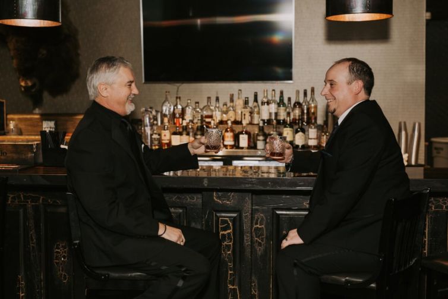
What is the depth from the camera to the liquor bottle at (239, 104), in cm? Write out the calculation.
Edge pixels: (239, 89), (239, 123)
Physical span across the line of sight ~ 33.8 cm
Apparent span = 123 - 89 = 34 px
Focal length ~ 500 px
Depth = focal length * physical span / apparent span = 500 * 33.8 / 34 = 497.1 cm
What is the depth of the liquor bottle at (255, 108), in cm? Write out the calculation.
Edge pixels: (255, 91), (255, 124)
Physical span across the line of sight ~ 32.7 cm
Apparent span = 124 - 91 = 33 px
Depth = focal length * physical span / apparent span = 500 * 32.7 / 33 = 495.5 cm
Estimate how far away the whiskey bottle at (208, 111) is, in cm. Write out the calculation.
Edge pixels: (208, 96), (208, 126)
Physical span across the line of sight ~ 30.1 cm
Apparent span = 126 - 96 = 30 px
Depth = focal length * physical span / apparent span = 500 * 30.1 / 30 = 501.7 cm
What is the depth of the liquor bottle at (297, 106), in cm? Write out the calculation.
Edge pixels: (296, 89), (296, 123)
Physical span across the line of sight ~ 33.0 cm
Apparent span = 123 - 89 = 34 px
Depth = focal length * physical span / apparent span = 500 * 33.0 / 34 = 485.3 cm
